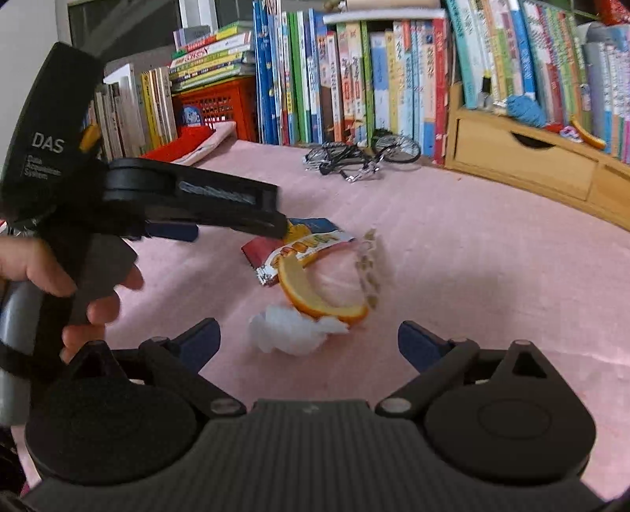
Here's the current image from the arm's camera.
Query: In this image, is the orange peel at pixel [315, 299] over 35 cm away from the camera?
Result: nope
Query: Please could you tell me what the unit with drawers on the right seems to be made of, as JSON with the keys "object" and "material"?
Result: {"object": "unit with drawers", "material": "wood"}
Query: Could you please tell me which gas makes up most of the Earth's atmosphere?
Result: Nitrogen makes up most of the Earth's atmosphere.
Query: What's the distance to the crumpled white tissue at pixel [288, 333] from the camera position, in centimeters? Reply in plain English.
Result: The crumpled white tissue at pixel [288, 333] sits about 17.1 cm away.
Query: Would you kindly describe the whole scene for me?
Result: A black gripper is held over a desk covered in pale pink, where a piece of orange peel, a crumpled white tissue and some wrappers lie together. Further back are a small model bicycle, rows of colourful books and a wooden unit with drawers. Part of a hand is visible on the left, holding a grey and black handle.
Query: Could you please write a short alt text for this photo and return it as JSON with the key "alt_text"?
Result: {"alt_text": "A gripper reaches toward a few bits of litter on a pink-covered desk, with rows of books behind."}
